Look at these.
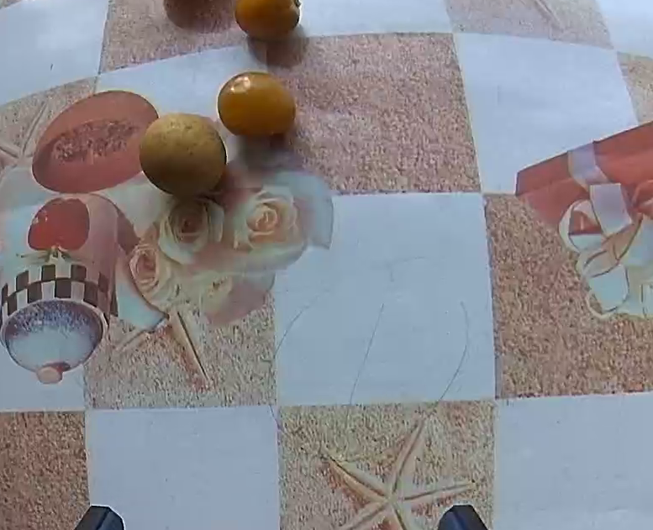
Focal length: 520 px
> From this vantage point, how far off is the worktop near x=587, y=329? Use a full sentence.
The worktop near x=587, y=329 is at a depth of 0.148 m.
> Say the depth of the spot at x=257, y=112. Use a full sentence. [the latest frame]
The spot at x=257, y=112 has a depth from the camera of 0.153 m.
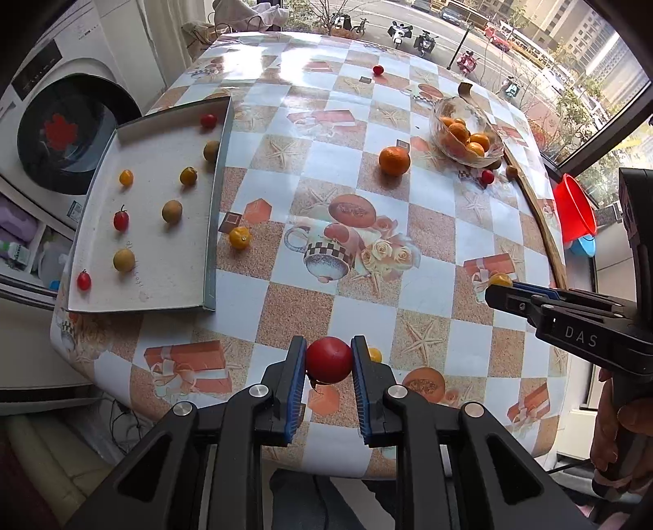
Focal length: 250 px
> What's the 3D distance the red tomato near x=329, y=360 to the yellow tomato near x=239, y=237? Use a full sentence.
A string stretched from the red tomato near x=329, y=360 to the yellow tomato near x=239, y=237 would measure 0.171 m.
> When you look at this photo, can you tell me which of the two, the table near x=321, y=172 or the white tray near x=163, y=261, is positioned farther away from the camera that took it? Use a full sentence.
Of the table near x=321, y=172 and the white tray near x=163, y=261, the camera is farther from the table.
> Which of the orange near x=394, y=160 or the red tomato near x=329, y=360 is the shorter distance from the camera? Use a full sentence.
Of the orange near x=394, y=160 and the red tomato near x=329, y=360, nearest the camera position is the red tomato.
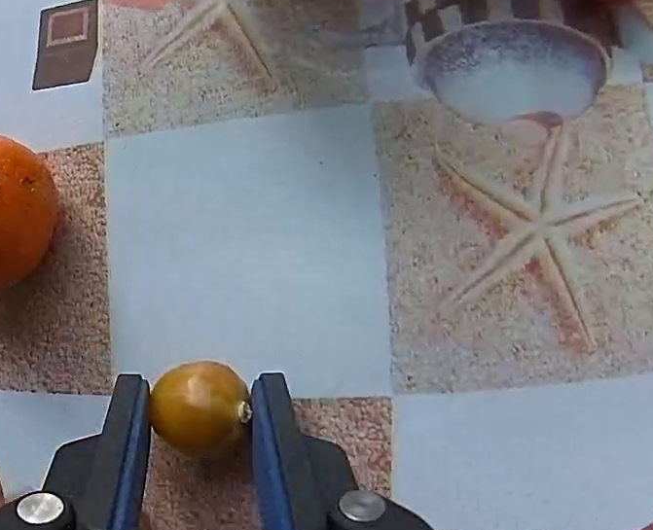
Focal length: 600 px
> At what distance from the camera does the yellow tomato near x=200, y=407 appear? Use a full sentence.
The yellow tomato near x=200, y=407 appears at a camera distance of 0.114 m.
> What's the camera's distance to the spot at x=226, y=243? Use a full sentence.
The distance between the lens and the spot at x=226, y=243 is 0.134 m.
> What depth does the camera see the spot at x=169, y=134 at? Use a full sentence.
The z-distance from the camera to the spot at x=169, y=134 is 0.137 m.
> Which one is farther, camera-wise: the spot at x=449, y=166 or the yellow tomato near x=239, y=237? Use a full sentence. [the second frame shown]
Measured from the camera, the farther of the spot at x=449, y=166 and the yellow tomato near x=239, y=237 is the spot at x=449, y=166.
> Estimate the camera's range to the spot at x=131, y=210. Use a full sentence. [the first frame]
The depth of the spot at x=131, y=210 is 0.166 m.
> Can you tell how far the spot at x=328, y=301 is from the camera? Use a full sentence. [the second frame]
The distance between the lens and the spot at x=328, y=301 is 0.245 m.
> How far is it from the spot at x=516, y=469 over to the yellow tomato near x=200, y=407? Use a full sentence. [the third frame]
A straight line from the spot at x=516, y=469 to the yellow tomato near x=200, y=407 would be 0.070 m long.
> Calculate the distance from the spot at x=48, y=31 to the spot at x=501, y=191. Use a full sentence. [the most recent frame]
Measured point to point, the spot at x=48, y=31 and the spot at x=501, y=191 are 0.125 m apart.
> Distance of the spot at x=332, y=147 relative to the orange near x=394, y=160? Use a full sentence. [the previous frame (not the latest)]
The estimated distance from the spot at x=332, y=147 to the orange near x=394, y=160 is 0.084 m.
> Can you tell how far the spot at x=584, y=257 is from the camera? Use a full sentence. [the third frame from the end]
Measured from the camera, the spot at x=584, y=257 is 0.153 m away.
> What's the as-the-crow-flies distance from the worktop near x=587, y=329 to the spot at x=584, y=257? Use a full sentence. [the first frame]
The worktop near x=587, y=329 and the spot at x=584, y=257 sit about 0.023 m from each other.
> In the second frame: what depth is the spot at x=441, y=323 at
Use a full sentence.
In camera coordinates, the spot at x=441, y=323 has a depth of 0.251 m.
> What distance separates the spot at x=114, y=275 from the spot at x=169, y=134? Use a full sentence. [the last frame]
The estimated distance from the spot at x=169, y=134 to the spot at x=114, y=275 is 0.037 m.
